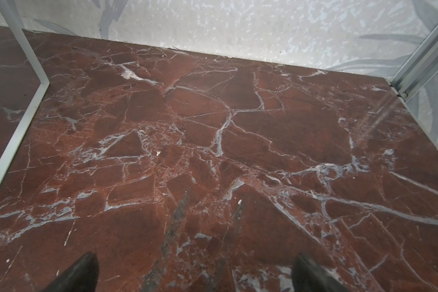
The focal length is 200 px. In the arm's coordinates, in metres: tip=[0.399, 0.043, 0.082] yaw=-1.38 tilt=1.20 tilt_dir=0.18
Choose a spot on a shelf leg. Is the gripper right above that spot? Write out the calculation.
Shelf leg: at (10, 151)
Where the gripper would land: (187, 289)
Offset right in the image ≈ -0.198 m
Offset up in the image ≈ 0.121 m
Image right, in the arm's axes = (cos(yaw), sin(yaw)) = (cos(-1.38), sin(-1.38)) = (0.190, -0.982)
Image up, in the arm's axes = (-sin(yaw), cos(yaw)) = (0.982, 0.190)
Move = offset right × image right + offset up × image up = -0.198 × (0.190, -0.982) + 0.121 × (0.982, 0.190) = (0.081, 0.217) m
New position = tip + move = (0.399, 0.043) + (0.081, 0.217) = (0.480, 0.260) m
Length of the move = √(0.081² + 0.217²) = 0.232 m
Lined up (within 0.02 m)? 0.232 ≥ 0.02, so no
